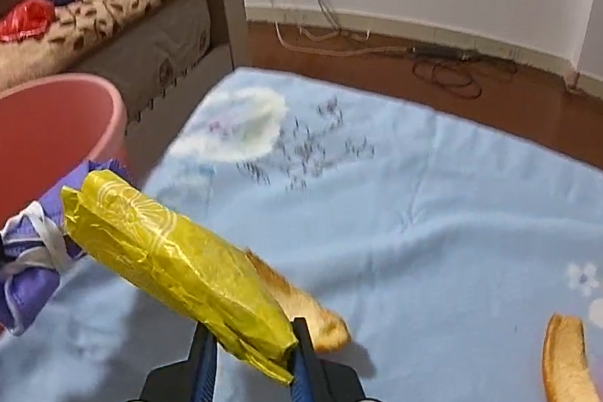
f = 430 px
Input: Measured side to side, is the yellow wrapper located at (178, 260) larger than 45mm?
Output: no
Input: Let me know the depth of the light blue floral cloth. (Unit: millimetres) Reply in plain English.
Output: 219mm, roughly.
Input: Can you measure the yellow wrapper located at (178, 260) to the light blue floral cloth located at (447, 235)? (Unit: millimetres) Reply in plain English.
Output: Roughly 165mm.
